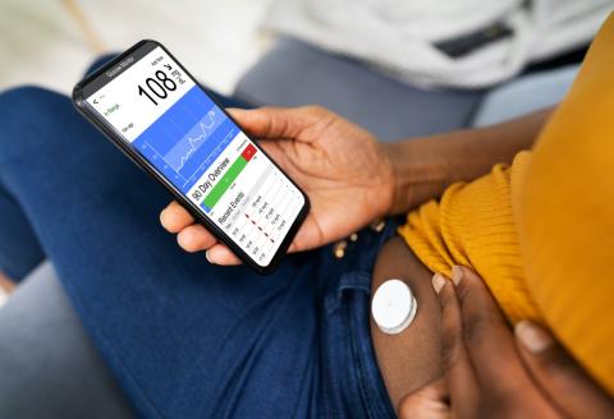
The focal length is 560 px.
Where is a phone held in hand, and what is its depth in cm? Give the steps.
Position in the image: (193, 152)
Edges: (104, 65), (288, 244)
Size in pixels = sqrt((288 - 104)^2 + (244 - 65)^2) = 257 px
True size: about 14.0 cm
Distance = focal length * true size / size in pixels = 560 * 14.0 / 257 = 30.5 cm
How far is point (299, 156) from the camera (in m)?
0.356
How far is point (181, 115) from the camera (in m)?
0.301
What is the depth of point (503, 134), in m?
0.363
